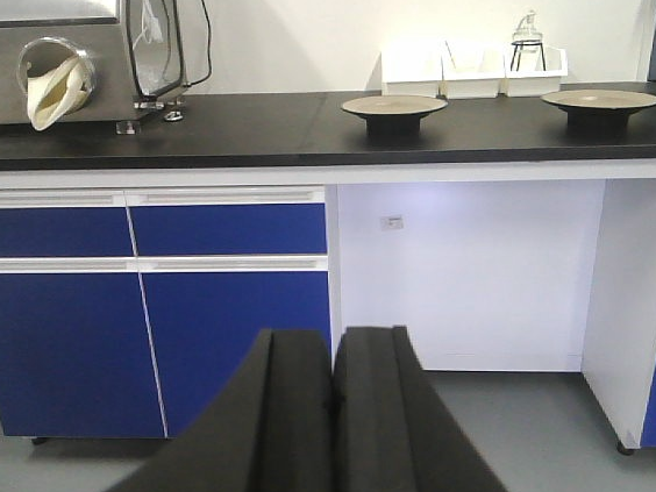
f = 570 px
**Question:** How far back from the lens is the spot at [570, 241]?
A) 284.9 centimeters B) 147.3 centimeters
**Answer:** B

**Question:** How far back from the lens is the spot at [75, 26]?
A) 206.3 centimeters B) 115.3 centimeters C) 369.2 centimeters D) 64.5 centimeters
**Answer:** B

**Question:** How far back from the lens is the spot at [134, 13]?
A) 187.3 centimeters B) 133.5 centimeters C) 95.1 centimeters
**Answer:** B

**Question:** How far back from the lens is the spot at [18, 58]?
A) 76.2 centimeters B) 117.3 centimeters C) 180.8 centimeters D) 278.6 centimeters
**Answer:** B

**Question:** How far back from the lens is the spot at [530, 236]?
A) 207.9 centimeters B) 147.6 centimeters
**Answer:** B

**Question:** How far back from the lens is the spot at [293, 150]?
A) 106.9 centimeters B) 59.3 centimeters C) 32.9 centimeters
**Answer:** A

